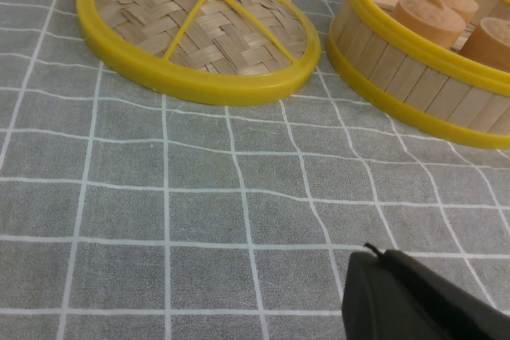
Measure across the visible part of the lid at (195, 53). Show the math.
Actual size ≈ 19.5 cm
Opposite edges: (94, 53), (320, 53)
Size in the image = 320 - 94 = 226 px
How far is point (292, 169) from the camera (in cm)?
28.8
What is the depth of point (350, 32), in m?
0.378
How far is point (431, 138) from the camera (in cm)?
34.9
